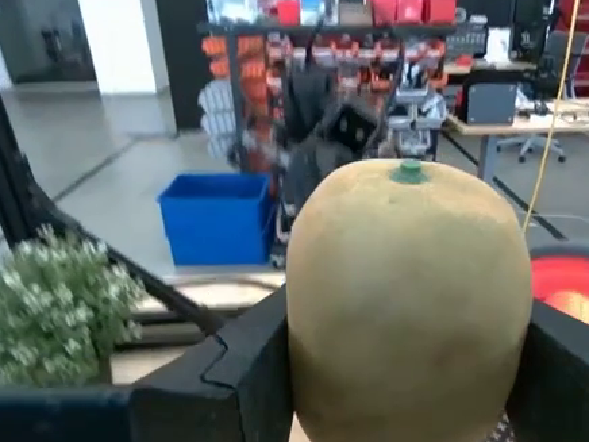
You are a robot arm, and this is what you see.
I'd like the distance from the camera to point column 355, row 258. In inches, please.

Approx. 2.7 in.

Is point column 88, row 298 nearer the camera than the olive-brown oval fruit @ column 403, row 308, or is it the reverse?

The olive-brown oval fruit @ column 403, row 308.

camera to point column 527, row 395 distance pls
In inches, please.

Approx. 3.0 in.

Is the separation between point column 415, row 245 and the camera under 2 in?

No.

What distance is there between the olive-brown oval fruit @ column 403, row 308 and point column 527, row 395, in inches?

Approx. 1.3 in.

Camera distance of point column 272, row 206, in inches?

Approx. 101.6 in.

